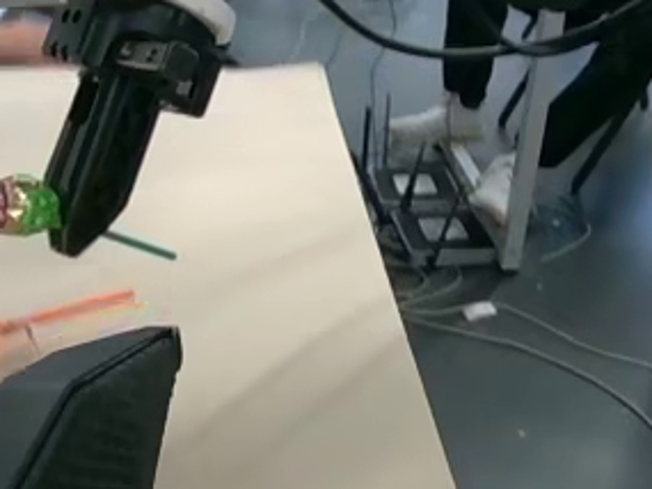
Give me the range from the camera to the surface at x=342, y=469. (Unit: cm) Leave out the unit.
34.6
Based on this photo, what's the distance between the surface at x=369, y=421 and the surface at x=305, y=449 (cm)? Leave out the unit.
3.0
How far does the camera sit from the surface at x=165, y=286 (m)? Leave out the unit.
0.447
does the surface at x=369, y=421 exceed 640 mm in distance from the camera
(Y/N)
N
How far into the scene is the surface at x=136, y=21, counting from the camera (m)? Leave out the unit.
0.362
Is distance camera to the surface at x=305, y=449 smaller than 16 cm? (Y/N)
N
